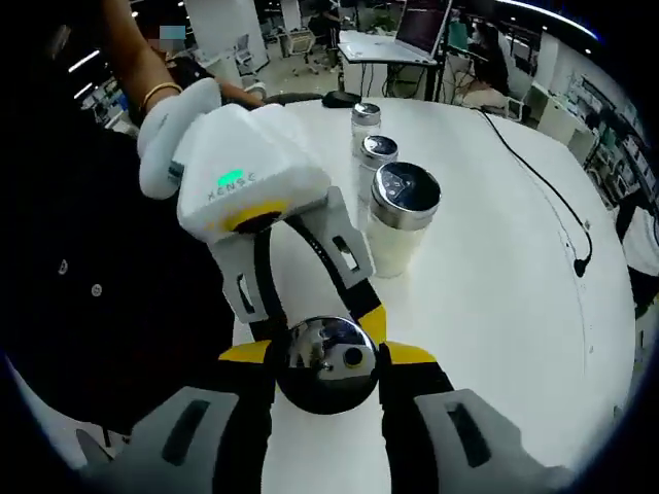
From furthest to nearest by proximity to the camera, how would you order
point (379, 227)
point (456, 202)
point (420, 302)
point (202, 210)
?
point (456, 202) > point (420, 302) > point (379, 227) > point (202, 210)

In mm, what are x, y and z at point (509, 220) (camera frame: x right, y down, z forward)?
(300, -43, 261)

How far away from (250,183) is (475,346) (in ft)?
0.872

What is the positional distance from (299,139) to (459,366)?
256 mm

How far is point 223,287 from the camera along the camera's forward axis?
128 mm

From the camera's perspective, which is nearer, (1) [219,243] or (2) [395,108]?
(1) [219,243]

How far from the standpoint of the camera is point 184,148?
0.220 ft

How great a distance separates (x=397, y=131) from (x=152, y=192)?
442 mm

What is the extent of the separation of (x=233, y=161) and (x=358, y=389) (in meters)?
0.117

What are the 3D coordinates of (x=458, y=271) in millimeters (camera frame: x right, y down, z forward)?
(165, 31, 234)

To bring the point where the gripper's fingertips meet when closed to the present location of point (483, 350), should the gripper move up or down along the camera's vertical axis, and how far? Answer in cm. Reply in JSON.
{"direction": "down", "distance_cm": 6.5}

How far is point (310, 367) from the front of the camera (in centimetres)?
9.8

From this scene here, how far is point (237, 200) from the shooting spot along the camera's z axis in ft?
0.220

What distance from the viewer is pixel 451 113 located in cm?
43.5

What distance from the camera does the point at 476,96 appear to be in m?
1.174

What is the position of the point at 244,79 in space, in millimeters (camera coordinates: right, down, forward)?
(-1479, -3018, 2851)

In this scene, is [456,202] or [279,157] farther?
[456,202]

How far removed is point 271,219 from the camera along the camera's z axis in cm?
8.6

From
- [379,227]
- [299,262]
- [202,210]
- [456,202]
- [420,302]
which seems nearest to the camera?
[202,210]

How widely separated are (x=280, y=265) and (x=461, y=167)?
0.355 meters

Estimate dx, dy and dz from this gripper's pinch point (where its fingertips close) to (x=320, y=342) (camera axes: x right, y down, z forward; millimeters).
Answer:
(-14, -7, -24)

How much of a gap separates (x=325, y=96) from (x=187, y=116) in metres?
0.506

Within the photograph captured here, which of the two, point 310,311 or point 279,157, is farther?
point 310,311

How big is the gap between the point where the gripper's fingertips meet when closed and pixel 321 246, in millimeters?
58

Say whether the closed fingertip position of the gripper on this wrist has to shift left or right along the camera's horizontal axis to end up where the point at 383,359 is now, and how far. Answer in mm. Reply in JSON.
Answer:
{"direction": "right", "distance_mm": 18}

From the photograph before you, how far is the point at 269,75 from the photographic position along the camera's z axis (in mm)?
2888

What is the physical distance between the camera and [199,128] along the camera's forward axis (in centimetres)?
6.7
